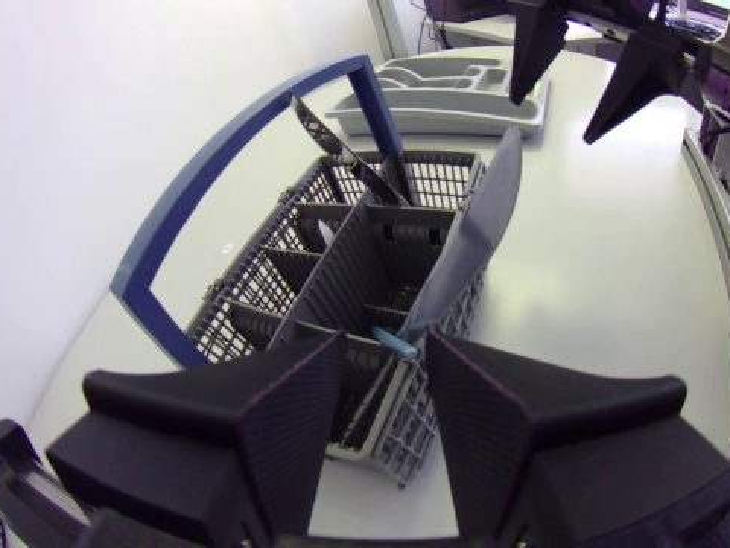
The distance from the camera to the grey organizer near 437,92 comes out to 50.0cm.
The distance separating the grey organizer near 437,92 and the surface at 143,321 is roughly 54.1cm.
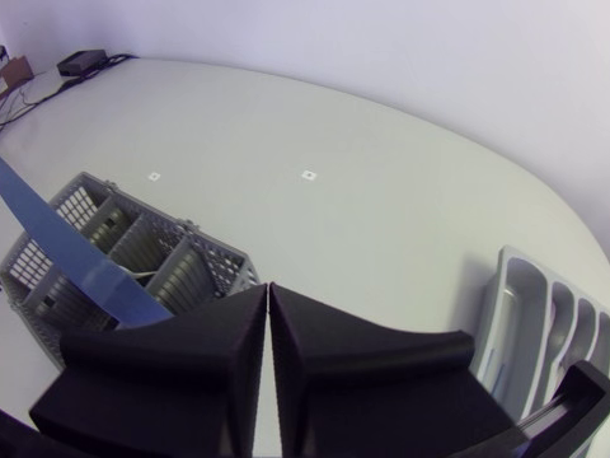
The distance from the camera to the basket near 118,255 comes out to 21.2cm.
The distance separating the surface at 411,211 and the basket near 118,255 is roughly 35.2cm.
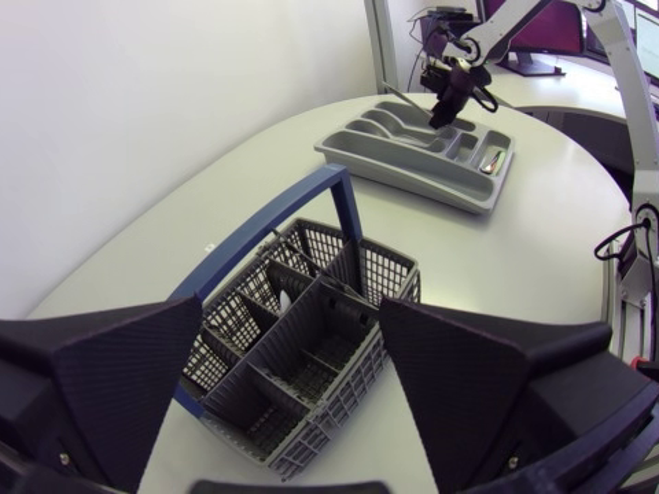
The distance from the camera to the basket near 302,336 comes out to 29.4cm.
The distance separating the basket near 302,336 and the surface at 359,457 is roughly 14.3cm.
